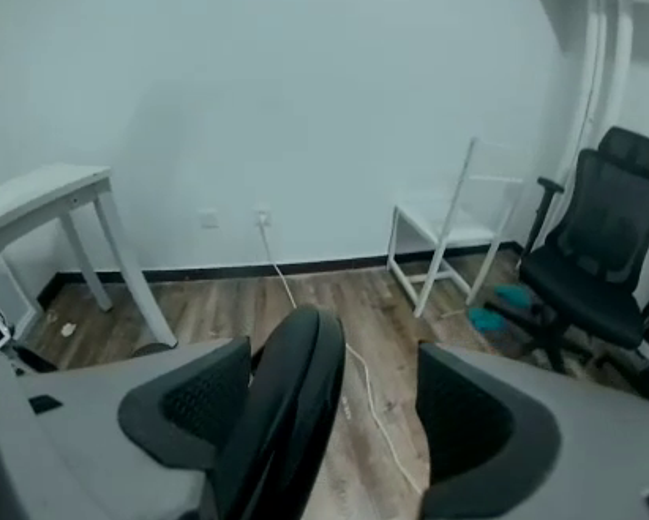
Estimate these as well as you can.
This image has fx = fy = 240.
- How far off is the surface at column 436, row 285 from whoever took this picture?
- 131.7 cm
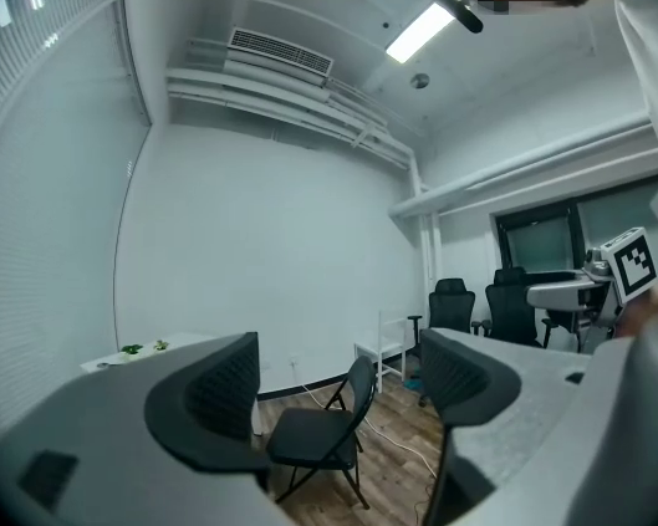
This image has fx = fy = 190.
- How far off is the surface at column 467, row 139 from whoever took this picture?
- 169.0 cm
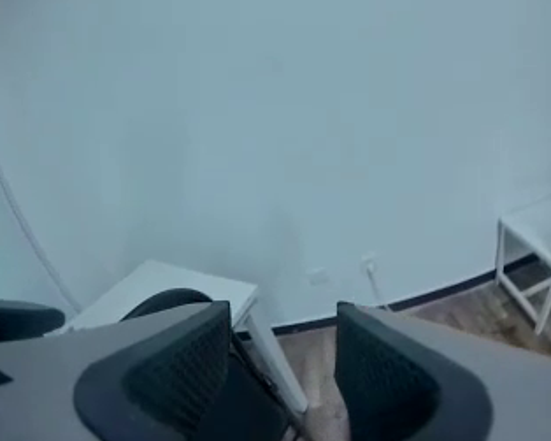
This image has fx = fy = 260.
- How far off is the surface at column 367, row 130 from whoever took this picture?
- 93.5 cm
